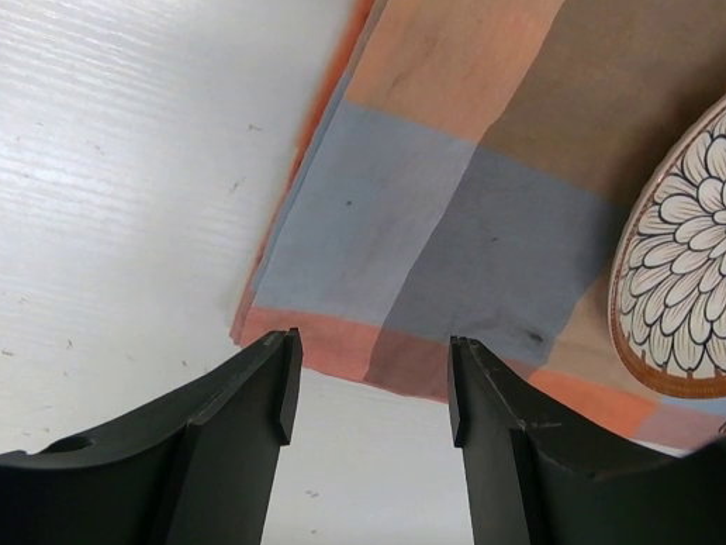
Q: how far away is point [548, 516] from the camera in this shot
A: Approximately 6.0 centimetres.
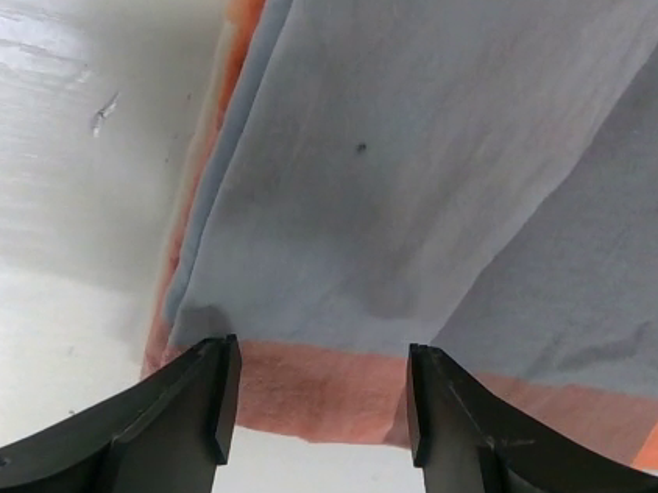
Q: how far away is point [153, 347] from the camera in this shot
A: Approximately 15.1 centimetres.
